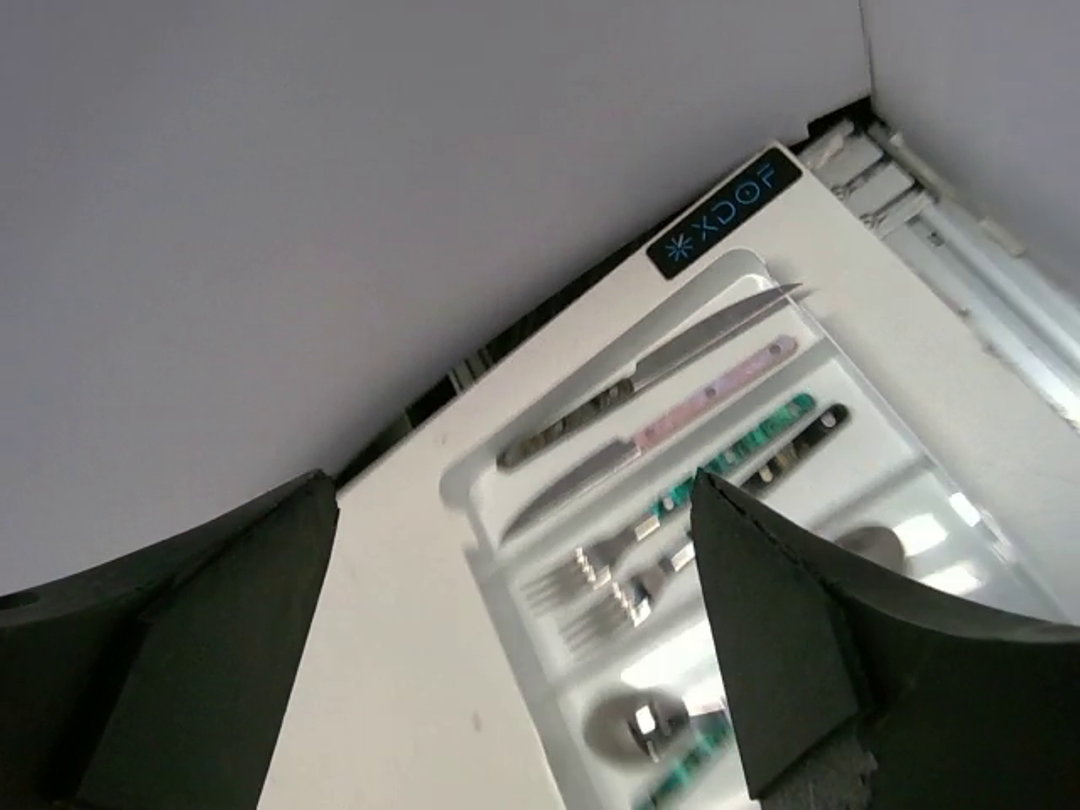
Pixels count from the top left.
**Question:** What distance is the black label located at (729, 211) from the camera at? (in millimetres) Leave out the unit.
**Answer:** 439

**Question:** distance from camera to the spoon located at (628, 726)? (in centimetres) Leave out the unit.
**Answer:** 39.0

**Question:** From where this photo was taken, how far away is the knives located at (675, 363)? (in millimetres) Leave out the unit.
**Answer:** 428

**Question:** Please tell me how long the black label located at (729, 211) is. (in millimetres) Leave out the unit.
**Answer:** 109

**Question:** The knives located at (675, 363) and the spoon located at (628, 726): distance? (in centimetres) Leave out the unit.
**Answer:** 22.4

